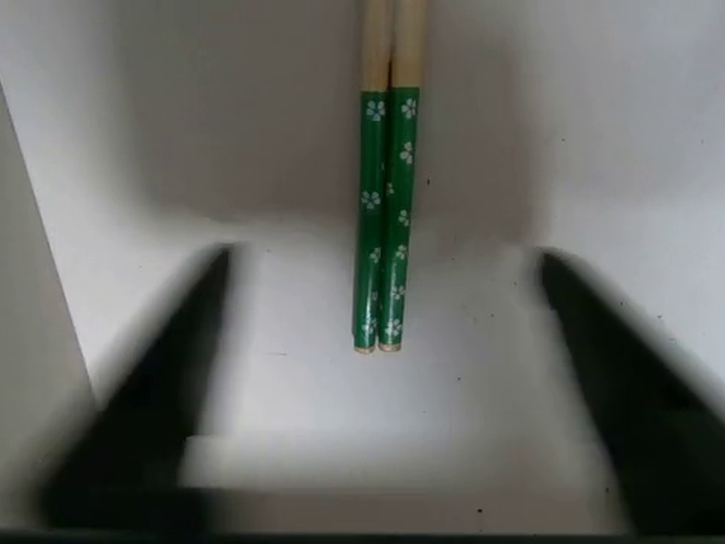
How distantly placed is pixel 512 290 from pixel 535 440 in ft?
0.194

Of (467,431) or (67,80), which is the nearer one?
(67,80)

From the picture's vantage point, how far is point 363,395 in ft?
0.547

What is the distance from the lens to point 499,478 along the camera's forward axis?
0.594 ft

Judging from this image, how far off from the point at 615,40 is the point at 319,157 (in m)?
0.082

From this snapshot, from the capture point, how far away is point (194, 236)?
142mm

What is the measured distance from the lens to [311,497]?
0.185 meters

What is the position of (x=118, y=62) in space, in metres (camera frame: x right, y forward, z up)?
(-0.062, 0.123, 0.053)

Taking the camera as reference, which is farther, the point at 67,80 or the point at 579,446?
the point at 579,446

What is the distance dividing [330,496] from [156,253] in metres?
0.110

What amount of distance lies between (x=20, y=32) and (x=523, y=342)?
0.163 meters

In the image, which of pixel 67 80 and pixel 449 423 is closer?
pixel 67 80

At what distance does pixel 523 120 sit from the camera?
5.25 inches

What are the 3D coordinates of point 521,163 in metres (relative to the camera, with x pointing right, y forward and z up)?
(0.044, 0.138, 0.030)

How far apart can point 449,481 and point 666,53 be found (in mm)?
151

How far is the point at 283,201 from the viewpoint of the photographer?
139 mm

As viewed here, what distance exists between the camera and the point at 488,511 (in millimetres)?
188

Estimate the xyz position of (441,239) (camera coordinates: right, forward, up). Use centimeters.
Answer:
(2.3, 14.6, 1.0)

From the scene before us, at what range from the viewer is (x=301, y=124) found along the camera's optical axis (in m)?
0.131

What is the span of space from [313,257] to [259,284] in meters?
0.019

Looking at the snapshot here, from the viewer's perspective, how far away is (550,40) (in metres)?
0.126
